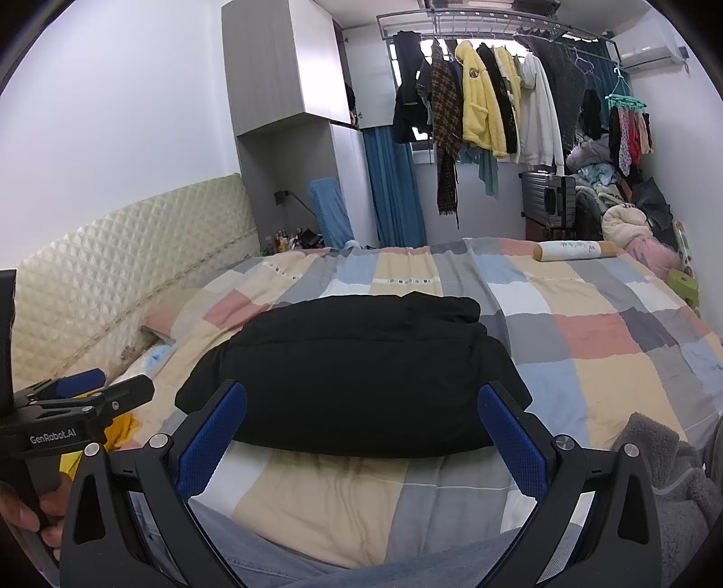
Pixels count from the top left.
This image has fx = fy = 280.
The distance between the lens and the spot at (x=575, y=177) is 1.494 meters.
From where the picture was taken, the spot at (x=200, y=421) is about 0.080 meters away.
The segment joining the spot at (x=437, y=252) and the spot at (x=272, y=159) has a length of 1.247 meters.
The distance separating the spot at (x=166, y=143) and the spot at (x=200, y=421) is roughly 1.391 meters.
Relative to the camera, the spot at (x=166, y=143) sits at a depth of 0.894 meters.
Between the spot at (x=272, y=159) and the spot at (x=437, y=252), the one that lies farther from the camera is the spot at (x=272, y=159).
